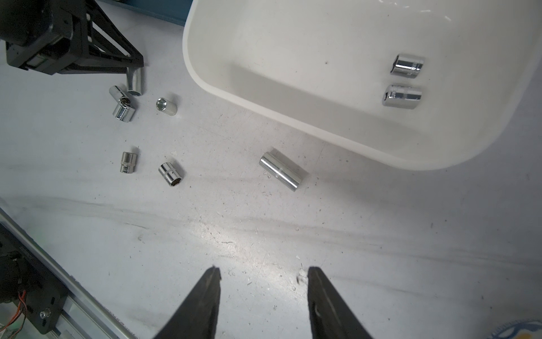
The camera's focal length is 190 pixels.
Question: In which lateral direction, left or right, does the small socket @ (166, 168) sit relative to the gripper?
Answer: Left

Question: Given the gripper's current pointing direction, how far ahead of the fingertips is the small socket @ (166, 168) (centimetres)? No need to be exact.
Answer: About 15 centimetres

